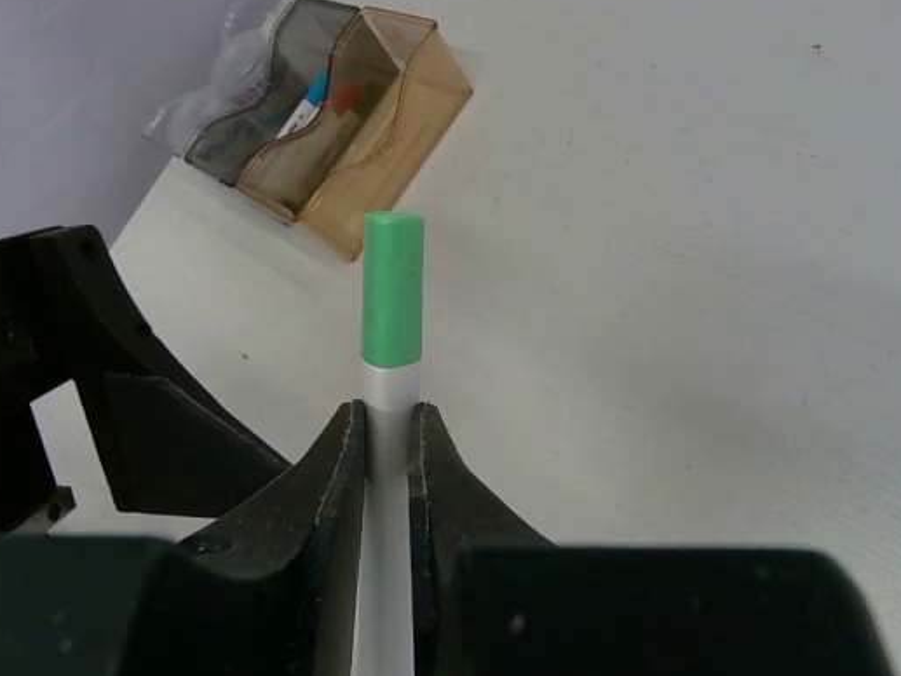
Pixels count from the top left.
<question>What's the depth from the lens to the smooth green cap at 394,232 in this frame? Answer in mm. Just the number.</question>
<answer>131</answer>
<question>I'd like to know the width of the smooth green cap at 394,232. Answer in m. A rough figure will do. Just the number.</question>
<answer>0.01</answer>
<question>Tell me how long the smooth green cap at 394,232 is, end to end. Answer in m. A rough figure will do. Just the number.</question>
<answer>0.03</answer>
